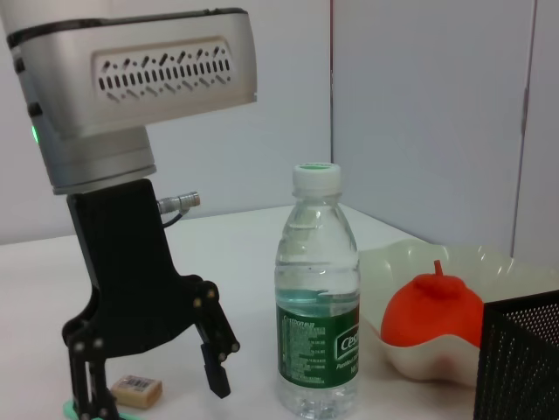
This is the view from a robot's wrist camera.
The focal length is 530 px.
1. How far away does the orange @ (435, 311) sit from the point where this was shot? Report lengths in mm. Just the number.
413
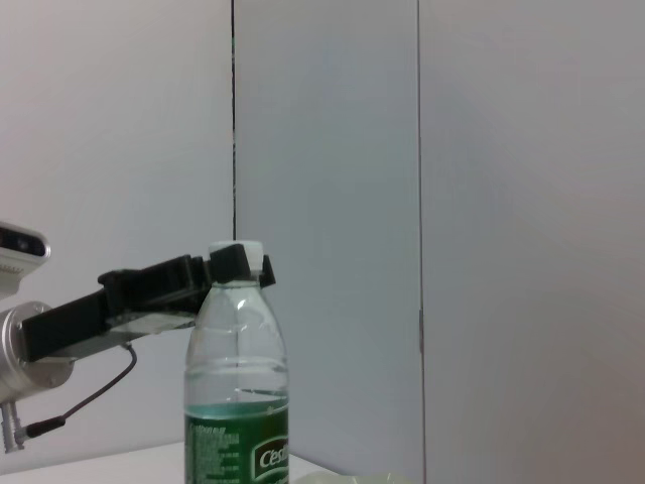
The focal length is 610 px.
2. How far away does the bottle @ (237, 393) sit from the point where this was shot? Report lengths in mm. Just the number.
380
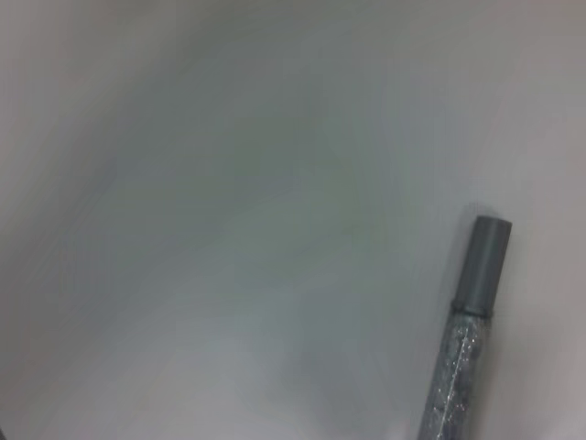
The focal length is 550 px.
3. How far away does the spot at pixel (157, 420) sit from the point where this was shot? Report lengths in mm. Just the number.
208
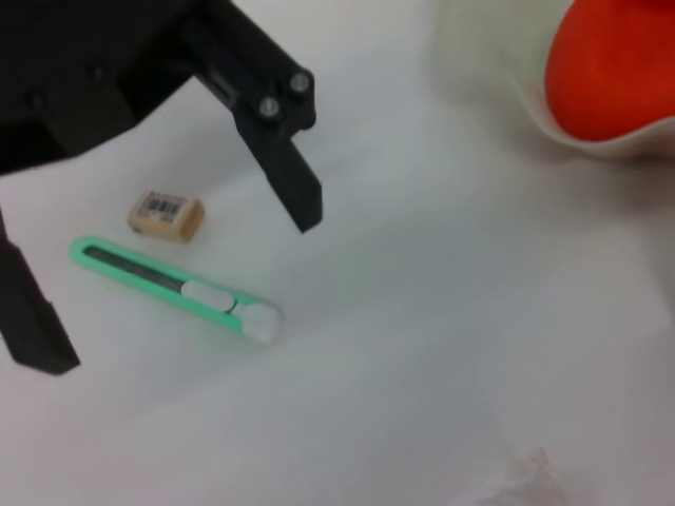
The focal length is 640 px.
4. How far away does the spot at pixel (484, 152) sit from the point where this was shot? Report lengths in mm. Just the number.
318
